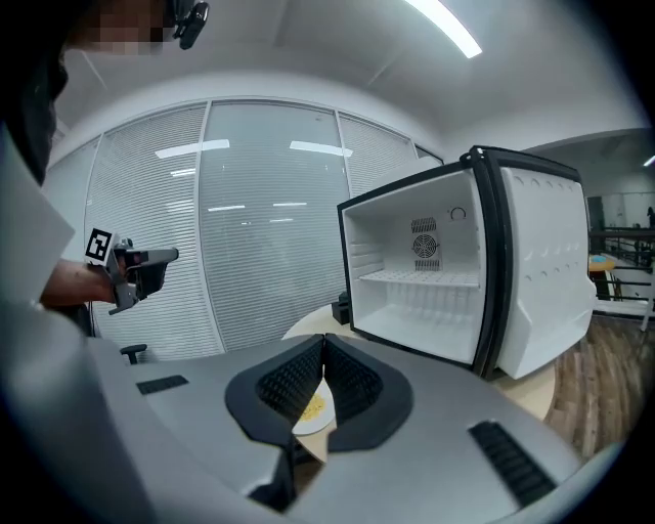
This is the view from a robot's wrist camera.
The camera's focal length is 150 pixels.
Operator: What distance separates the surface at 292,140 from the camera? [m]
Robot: 1.008 m
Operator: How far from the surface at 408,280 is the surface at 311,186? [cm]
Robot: 96.8 cm
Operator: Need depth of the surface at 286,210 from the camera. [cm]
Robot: 101.1 cm
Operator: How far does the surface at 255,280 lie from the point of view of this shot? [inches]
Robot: 37.2 in
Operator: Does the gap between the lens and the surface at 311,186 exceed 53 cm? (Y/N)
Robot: Y
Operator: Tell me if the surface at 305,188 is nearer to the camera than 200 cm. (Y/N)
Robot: Y
